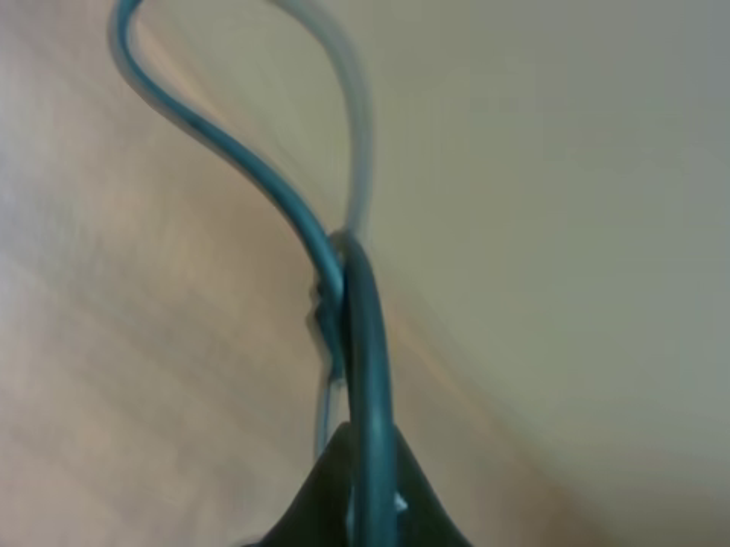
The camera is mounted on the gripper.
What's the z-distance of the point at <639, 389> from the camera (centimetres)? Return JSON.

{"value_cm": 56.9}

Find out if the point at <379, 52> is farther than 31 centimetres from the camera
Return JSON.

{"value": true}

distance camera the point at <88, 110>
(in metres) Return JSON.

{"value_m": 0.401}

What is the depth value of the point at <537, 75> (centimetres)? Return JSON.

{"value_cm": 38.9}

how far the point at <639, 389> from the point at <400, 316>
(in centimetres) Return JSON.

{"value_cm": 29.2}

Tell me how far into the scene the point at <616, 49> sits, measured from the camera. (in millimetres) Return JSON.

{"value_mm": 358}

